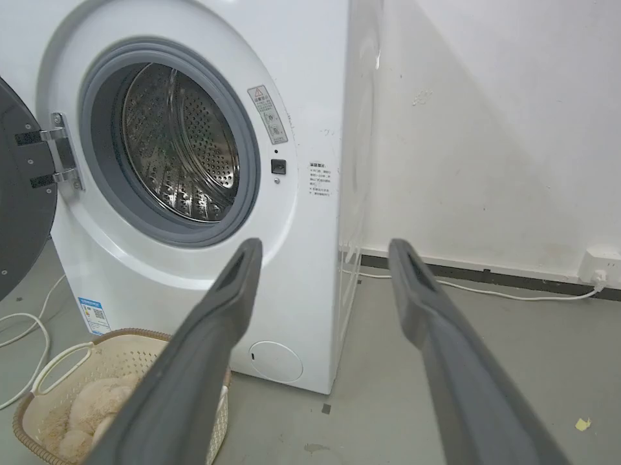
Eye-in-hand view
The range from the camera to the point at column 45, row 56 is 489 millimetres.
The segment joining the point at column 568, row 110 and the point at column 450, row 103 has a length of 284 millimetres.
Between the point at column 35, row 83 and the point at column 447, row 245, the distance is 1044 millimetres.
